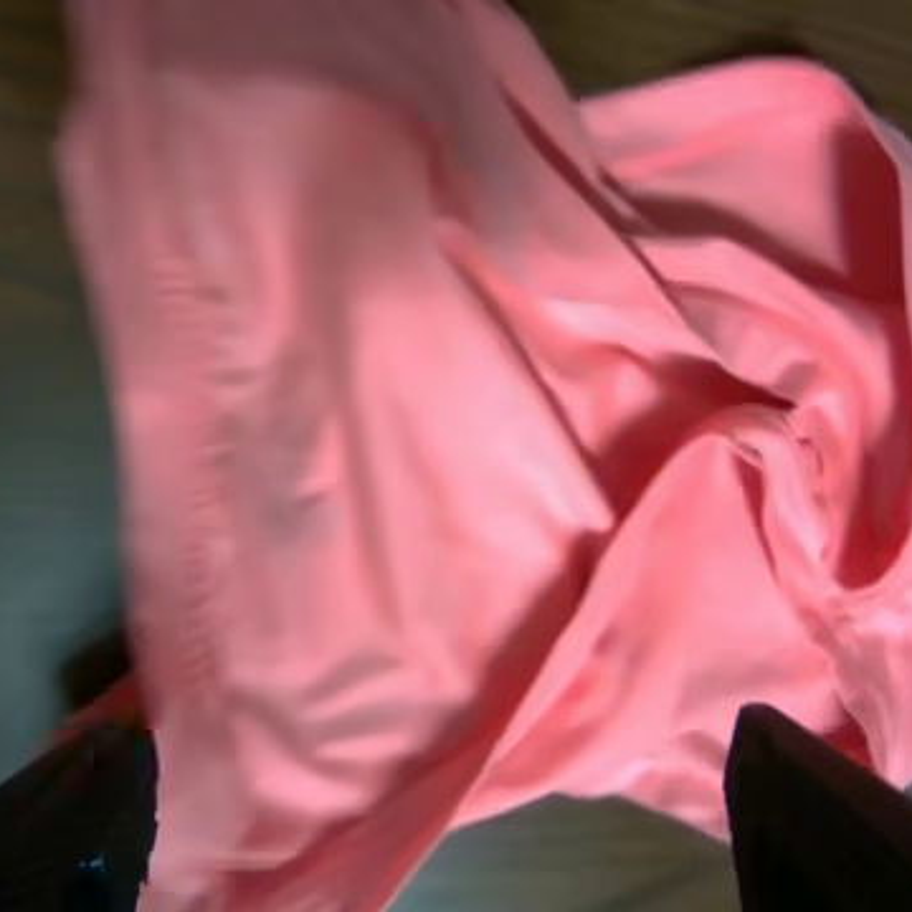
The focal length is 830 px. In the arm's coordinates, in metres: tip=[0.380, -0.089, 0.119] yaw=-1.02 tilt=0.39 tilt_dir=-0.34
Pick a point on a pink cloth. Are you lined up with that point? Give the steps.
Pink cloth: pixel (675, 404)
Spot straight below the gripper: (276, 492)
Error right in the image ≈ 0.108 m
Error up in the image ≈ 0.021 m
Image right, in the arm's axes = (cos(yaw), sin(yaw)) = (cos(-1.02), sin(-1.02)) = (0.523, -0.852)
Image up, in the arm's axes = (-sin(yaw), cos(yaw)) = (0.852, 0.523)
Move = error right · image right + error up · image up = 0.108 · (0.523, -0.852) + 0.021 · (0.852, 0.523) = (0.074, -0.081) m
Target = tip + move = (0.380, -0.089) + (0.074, -0.081) = (0.454, -0.170) m
Distance to move = √(0.074² + (-0.081)²) = 0.110 m
Lined up (within 0.02 m)? 0.110 ≥ 0.02, so no
